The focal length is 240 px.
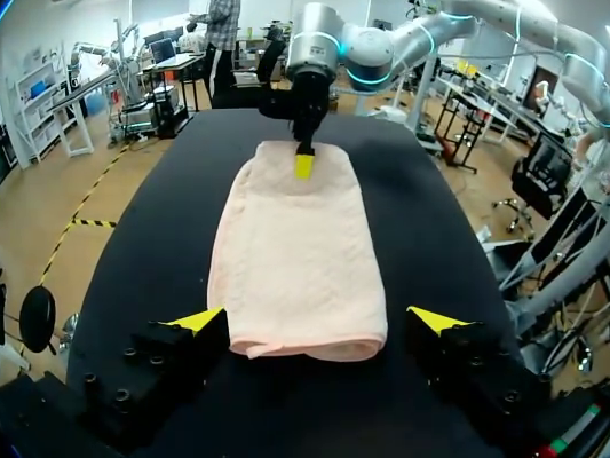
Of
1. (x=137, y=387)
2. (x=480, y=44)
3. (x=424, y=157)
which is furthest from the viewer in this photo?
(x=480, y=44)

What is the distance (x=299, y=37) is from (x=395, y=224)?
1.295ft

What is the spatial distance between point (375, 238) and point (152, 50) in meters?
2.17

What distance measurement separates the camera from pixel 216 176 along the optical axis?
435 millimetres

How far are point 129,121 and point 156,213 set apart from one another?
2180mm

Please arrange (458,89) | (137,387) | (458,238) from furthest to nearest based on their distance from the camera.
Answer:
(458,89), (458,238), (137,387)

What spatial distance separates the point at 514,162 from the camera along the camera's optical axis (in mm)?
2367

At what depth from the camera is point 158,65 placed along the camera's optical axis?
1345 millimetres

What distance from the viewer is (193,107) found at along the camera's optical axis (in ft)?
7.37

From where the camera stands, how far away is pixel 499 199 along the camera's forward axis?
1697 mm

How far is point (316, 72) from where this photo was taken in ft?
1.13

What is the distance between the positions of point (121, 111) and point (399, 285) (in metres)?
2.62

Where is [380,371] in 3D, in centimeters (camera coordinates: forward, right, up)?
(23.7, 8.6, -16.6)

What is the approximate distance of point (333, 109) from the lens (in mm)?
2013

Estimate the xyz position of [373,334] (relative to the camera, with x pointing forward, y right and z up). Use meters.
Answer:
(0.221, 0.068, -0.107)

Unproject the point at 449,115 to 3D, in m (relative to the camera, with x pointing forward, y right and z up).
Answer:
(2.686, 2.015, 1.582)

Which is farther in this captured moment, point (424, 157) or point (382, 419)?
point (424, 157)

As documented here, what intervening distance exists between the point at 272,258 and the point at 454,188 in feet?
6.39

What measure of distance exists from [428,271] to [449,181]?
1828mm

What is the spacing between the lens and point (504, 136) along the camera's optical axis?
8.261 feet

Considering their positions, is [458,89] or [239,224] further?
[458,89]

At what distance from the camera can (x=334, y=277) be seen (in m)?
0.27

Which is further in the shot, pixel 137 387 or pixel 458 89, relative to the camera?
pixel 458 89
